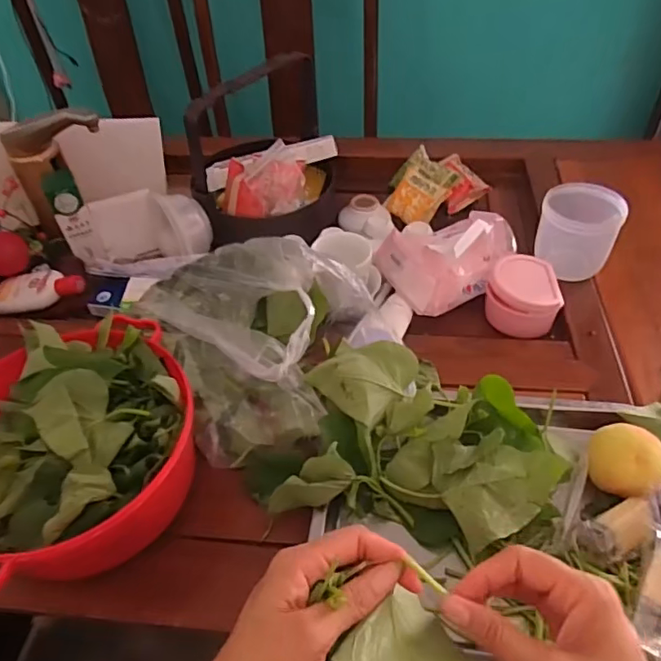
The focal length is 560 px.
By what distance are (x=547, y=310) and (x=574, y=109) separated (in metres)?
1.067

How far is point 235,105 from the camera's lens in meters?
1.462

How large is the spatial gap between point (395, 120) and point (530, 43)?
1.282 feet

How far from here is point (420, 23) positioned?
144.6 cm

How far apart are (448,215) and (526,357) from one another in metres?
0.321

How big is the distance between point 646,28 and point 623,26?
0.172ft

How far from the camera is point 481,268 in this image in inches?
27.76

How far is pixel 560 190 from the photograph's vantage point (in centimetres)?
65.7

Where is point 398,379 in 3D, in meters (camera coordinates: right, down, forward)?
(0.065, 0.046, 0.530)

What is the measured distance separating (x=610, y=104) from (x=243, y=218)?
112.5 centimetres

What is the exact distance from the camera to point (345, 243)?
0.658m

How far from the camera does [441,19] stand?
1.437 meters

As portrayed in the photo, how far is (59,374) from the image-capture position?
1.493 feet

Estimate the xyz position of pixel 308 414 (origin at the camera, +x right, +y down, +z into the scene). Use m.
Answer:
(-0.020, 0.076, 0.504)

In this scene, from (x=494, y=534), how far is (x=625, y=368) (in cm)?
26.9

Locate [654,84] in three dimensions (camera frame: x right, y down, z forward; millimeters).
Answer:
(777, -589, 1329)

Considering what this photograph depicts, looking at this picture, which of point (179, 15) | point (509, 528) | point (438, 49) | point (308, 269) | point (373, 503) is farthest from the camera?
point (438, 49)

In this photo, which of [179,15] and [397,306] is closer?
[397,306]

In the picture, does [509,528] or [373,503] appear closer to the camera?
[509,528]

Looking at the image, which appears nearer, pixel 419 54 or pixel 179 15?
pixel 179 15

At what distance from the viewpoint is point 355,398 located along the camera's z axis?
505 millimetres

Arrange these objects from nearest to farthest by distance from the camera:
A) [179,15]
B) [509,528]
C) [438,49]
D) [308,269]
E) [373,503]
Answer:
[509,528] → [373,503] → [308,269] → [179,15] → [438,49]

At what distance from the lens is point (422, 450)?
0.481m
